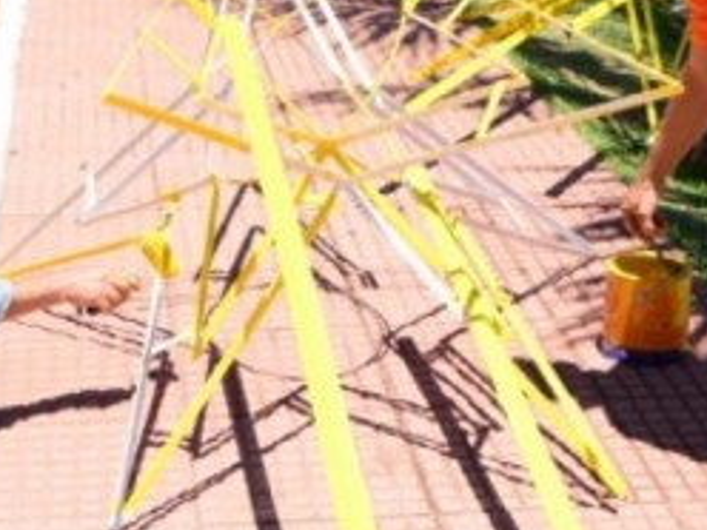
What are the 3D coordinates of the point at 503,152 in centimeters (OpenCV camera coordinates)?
(58, -44, 585)

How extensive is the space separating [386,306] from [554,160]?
1567mm

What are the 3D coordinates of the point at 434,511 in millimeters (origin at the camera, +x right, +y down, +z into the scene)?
(182, 557, 3441)

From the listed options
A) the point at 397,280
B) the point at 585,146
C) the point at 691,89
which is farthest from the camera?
the point at 585,146

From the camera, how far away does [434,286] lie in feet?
13.0

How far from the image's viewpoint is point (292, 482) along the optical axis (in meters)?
3.51

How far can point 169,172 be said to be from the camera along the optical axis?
5429 millimetres

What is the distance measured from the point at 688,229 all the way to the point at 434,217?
191cm

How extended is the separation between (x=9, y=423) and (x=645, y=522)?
1543 mm

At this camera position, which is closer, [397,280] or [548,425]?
[548,425]

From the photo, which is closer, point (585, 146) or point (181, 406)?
point (181, 406)

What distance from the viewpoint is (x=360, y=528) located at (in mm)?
1947

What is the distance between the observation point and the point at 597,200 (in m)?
5.34

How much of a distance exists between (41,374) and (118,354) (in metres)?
0.23

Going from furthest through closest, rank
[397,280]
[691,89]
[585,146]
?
[585,146] > [397,280] > [691,89]

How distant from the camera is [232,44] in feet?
8.68

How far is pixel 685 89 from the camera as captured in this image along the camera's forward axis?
11.8 feet

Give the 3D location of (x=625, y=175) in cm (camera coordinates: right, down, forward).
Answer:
(102, -34, 564)

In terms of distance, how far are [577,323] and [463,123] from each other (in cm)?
191

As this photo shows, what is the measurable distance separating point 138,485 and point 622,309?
1466 millimetres

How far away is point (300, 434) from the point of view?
147 inches

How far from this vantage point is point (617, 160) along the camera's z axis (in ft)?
19.0

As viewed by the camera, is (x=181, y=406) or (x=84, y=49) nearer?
(x=181, y=406)
